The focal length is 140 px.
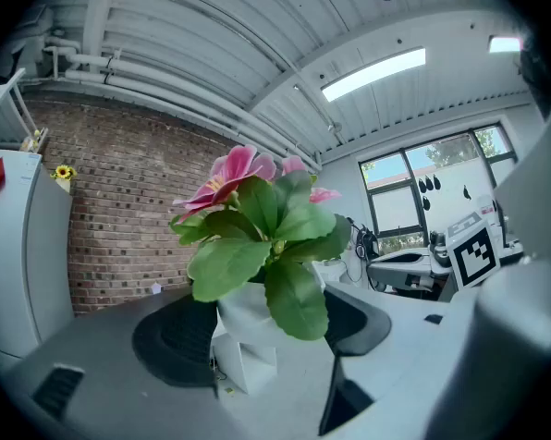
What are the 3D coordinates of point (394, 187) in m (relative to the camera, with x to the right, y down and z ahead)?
(2.327, -0.619, 2.223)

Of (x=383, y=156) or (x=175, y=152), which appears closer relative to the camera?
(x=175, y=152)

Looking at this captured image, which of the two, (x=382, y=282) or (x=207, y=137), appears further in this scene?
(x=207, y=137)

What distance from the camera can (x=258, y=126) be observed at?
4.688ft

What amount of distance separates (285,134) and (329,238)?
8.169 feet

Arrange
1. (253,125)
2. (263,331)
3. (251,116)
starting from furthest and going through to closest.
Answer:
(253,125)
(251,116)
(263,331)

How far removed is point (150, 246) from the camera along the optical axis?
831 mm

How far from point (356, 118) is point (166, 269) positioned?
3.16 metres

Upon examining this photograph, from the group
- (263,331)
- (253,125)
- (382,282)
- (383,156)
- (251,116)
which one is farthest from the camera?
(383,156)

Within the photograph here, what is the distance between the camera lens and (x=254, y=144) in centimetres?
174.1

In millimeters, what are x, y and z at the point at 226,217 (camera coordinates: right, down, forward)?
(-27, -1, 74)

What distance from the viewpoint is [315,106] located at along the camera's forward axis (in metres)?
1.59

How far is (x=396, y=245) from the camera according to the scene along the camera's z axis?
2105 millimetres

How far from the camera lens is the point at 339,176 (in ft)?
8.67

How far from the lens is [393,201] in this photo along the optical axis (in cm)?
224.6

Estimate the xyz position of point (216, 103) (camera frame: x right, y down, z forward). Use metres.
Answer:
(-0.563, -1.134, 1.036)

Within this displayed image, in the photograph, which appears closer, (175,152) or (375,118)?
(175,152)

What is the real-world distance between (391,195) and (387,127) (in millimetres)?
1327

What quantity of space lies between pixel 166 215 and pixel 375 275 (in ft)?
4.29

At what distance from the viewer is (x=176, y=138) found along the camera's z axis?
106.7cm

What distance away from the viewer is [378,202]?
2420mm

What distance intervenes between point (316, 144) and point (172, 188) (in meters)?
2.57

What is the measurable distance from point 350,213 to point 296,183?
277.5 centimetres
